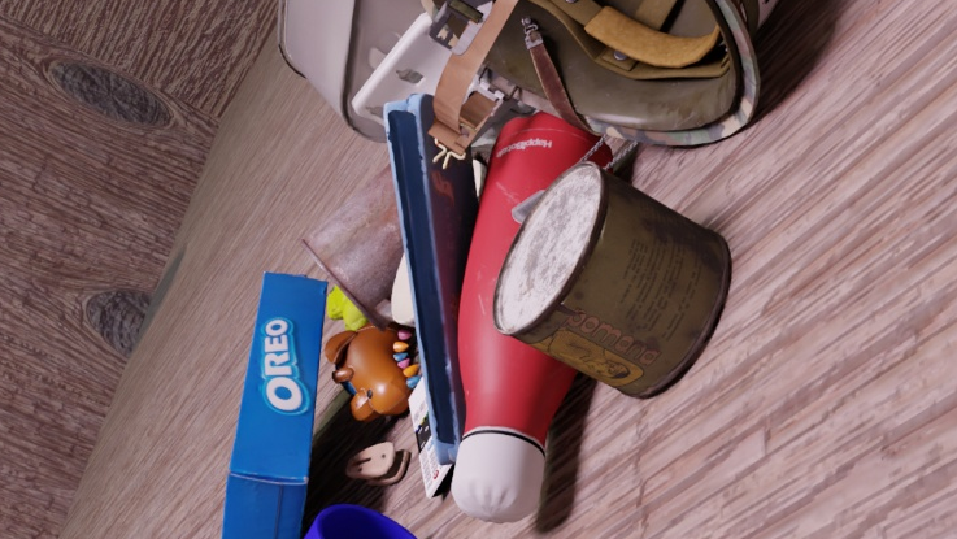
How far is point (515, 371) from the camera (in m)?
0.604
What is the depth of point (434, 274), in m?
0.644
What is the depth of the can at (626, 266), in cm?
56.2
